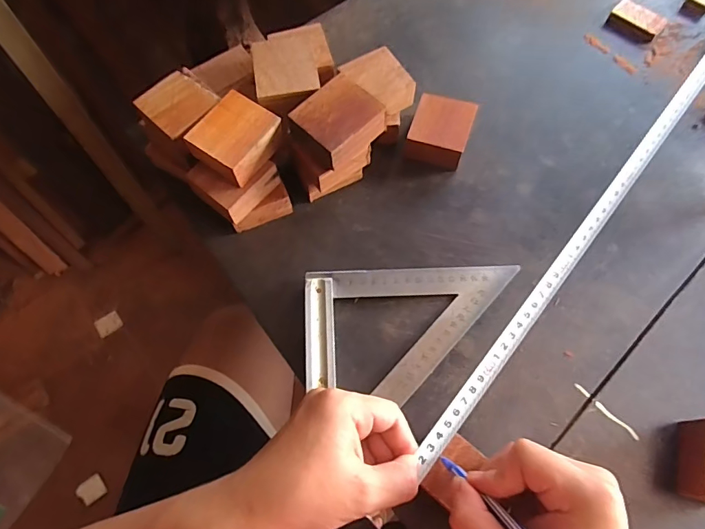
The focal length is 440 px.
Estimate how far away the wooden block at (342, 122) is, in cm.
37.6
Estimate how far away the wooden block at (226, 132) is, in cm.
37.4
